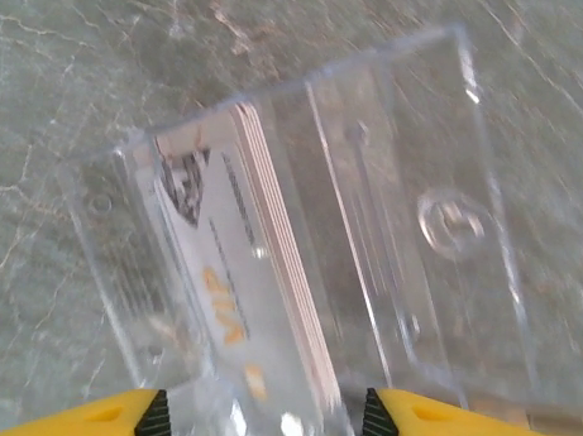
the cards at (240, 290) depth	14.3 cm.
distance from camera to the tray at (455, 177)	24.0 cm.
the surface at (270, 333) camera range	14.0 cm.
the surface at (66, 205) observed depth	17.9 cm.
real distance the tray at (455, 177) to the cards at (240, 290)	13.9 cm.
